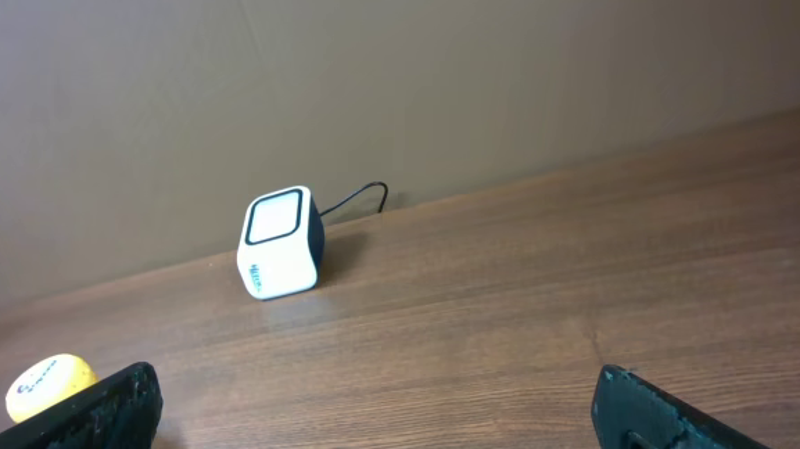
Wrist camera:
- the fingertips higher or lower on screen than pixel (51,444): higher
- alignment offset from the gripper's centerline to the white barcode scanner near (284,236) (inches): left by 4, then down by 6
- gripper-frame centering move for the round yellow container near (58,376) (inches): left by 10, then down by 7
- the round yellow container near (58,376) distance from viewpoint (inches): 13
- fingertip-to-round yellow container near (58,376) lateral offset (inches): left by 10
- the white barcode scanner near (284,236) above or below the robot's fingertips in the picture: above
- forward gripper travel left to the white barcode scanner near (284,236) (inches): 15
